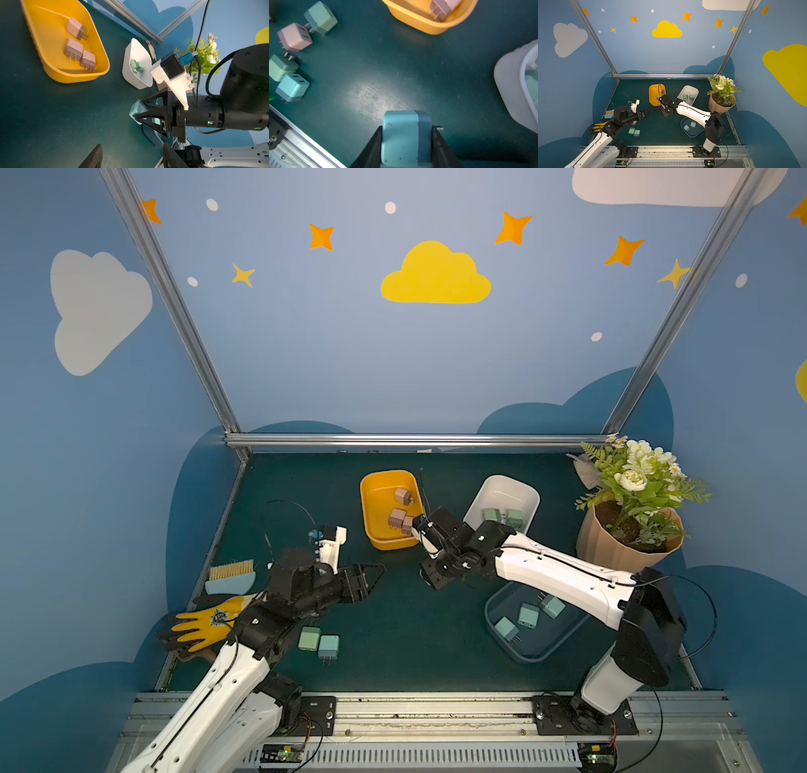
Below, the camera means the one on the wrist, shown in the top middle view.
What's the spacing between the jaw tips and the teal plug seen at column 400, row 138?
The gap is 1.4 centimeters.
